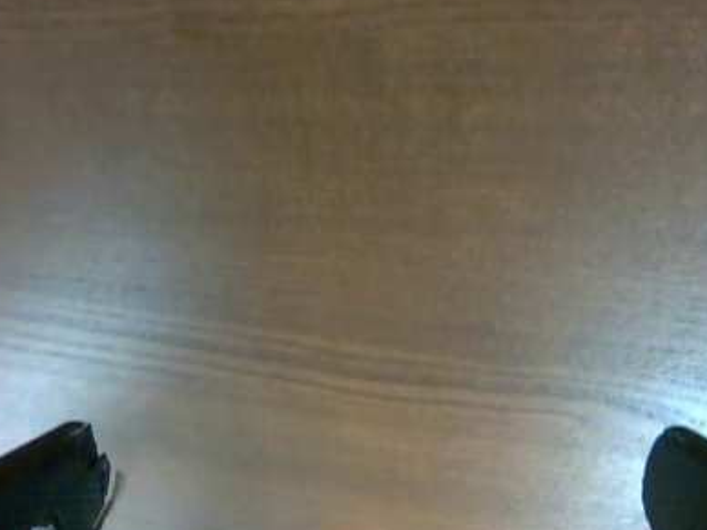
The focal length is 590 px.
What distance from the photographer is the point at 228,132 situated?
268mm

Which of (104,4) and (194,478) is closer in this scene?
(104,4)

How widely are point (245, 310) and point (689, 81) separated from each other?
218 millimetres

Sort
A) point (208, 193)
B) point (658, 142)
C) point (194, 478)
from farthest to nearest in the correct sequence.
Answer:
point (194, 478), point (208, 193), point (658, 142)

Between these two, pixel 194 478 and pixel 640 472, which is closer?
pixel 640 472

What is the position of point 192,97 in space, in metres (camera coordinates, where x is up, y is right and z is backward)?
(0.076, -0.073, -0.267)

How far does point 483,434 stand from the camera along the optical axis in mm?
283

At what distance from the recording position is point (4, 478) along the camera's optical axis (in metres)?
0.075

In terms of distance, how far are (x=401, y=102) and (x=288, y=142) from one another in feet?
0.178

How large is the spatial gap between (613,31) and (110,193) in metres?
0.239

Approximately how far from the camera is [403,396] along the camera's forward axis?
0.288 metres

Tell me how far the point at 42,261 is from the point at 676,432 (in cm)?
32.2

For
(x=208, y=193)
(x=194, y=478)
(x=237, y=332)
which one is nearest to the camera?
(x=208, y=193)

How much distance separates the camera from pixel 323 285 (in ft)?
0.919

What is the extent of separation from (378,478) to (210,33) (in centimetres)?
23.0

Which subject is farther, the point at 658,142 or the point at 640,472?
the point at 640,472

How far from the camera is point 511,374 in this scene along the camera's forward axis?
0.881 ft

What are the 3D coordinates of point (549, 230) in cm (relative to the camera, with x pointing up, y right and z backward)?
(1.4, 8.1, -24.2)

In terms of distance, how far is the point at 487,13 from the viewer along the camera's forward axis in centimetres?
22.1

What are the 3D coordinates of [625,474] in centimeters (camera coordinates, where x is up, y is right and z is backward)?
(-9.6, 12.5, -26.9)

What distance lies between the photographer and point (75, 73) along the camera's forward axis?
28.0 centimetres

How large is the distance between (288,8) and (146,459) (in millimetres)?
263

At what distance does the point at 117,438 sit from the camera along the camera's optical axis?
0.353 m
